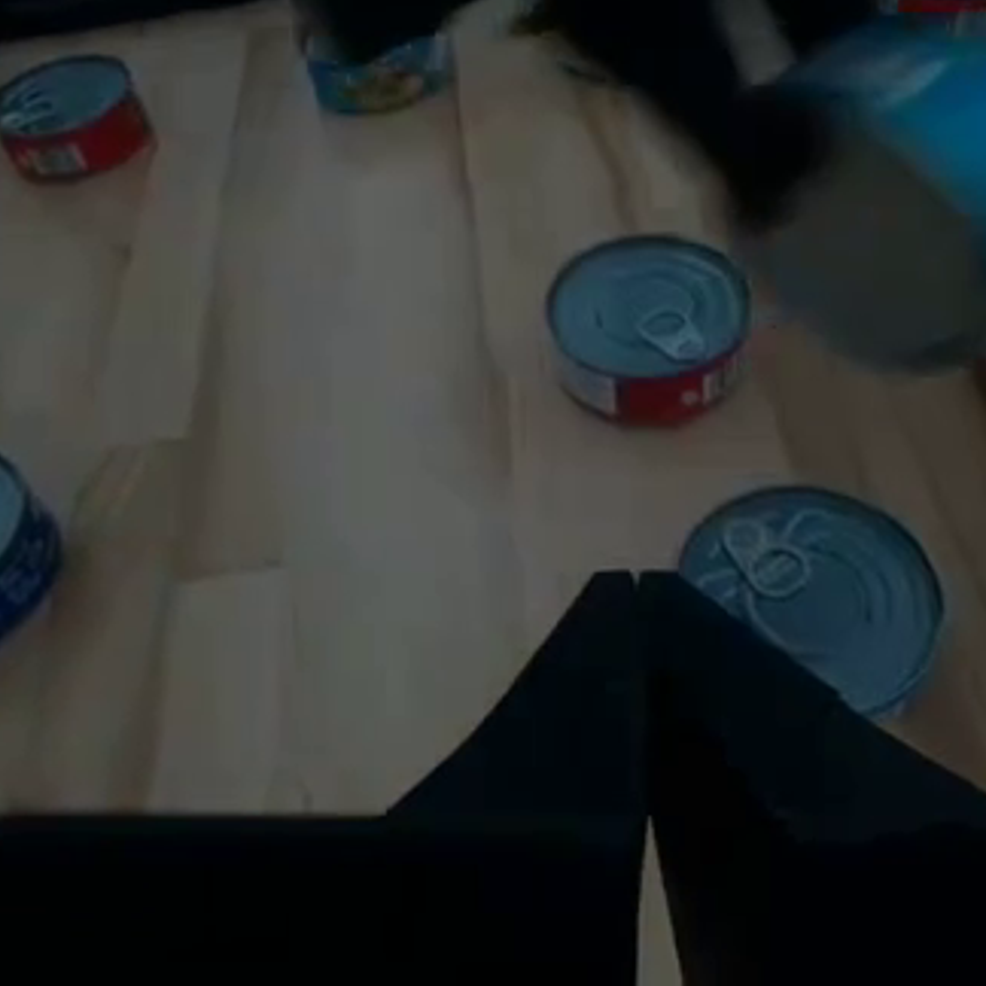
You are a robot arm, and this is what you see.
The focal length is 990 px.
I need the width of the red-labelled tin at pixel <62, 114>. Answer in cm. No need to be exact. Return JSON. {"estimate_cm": 8}
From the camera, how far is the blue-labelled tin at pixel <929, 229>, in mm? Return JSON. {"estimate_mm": 211}
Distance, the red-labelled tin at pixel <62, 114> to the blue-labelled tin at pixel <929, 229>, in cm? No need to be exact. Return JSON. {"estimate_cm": 52}
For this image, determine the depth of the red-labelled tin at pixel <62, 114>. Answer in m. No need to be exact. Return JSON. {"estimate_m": 0.56}
